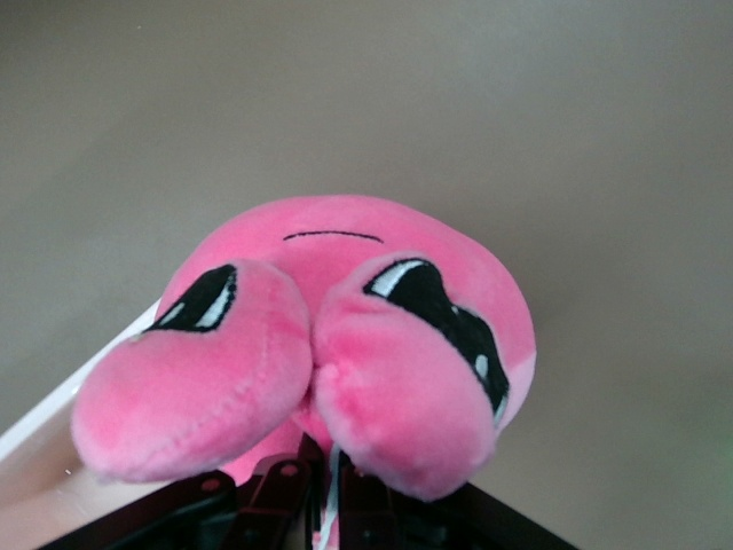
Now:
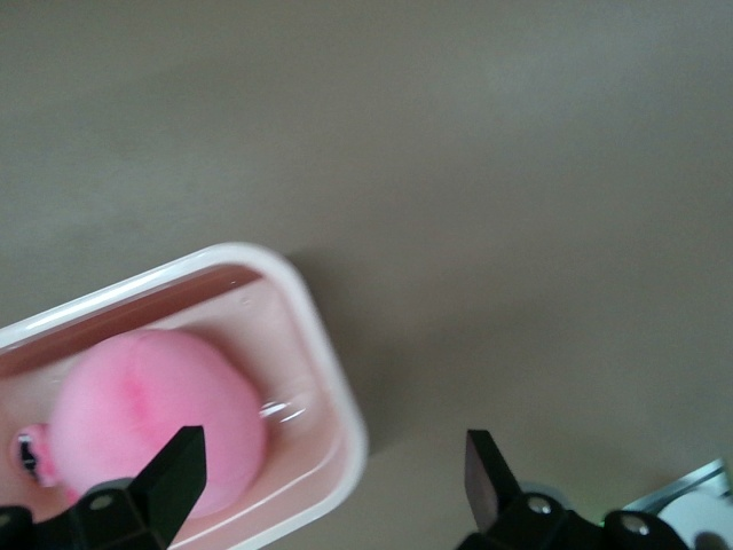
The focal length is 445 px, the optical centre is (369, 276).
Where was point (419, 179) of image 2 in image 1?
[382, 154]
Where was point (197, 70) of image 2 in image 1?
[124, 130]
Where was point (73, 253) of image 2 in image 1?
[67, 350]
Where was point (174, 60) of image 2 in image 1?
[99, 129]
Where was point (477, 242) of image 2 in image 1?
[468, 198]
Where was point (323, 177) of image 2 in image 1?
[282, 188]
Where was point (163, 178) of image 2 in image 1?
[126, 247]
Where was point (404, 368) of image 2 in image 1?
hidden
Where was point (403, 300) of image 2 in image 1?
hidden
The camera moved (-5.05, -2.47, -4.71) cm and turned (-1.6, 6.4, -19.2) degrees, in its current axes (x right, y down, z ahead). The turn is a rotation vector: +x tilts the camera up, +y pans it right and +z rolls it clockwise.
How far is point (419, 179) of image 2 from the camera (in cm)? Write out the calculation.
In image 1: (382, 154)
Lens distortion: small
With the camera's turn undone = (382, 154) rotated by (1.6, -6.4, 19.2) degrees = (375, 144)
Disparity in x = 375 - 419 = -44 px
Pixels from centre = 375 - 369 = 6 px
Depth = (focal length · move right - pixels from centre · move ahead) / disparity = (445 · (-5.05) - 6 · (-4.71)) / (-44) = (-2247.25 - (-28.26)) / (-44) = -2218.99 / (-44) = 50.4 cm
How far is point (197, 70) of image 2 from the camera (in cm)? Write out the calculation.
In image 1: (124, 130)
Lens distortion: small
With the camera's turn undone = (124, 130) rotated by (1.6, -6.4, 19.2) degrees = (123, 19)
Disparity in x = 123 - 197 = -74 px
Pixels from centre = 123 - 369 = -246 px
Depth = (focal length · move right - pixels from centre · move ahead) / disparity = (445 · (-5.05) - (-246) · (-4.71)) / (-74) = (-2247.25 - 1158.66) / (-74) = -3405.91 / (-74) = 46.0 cm
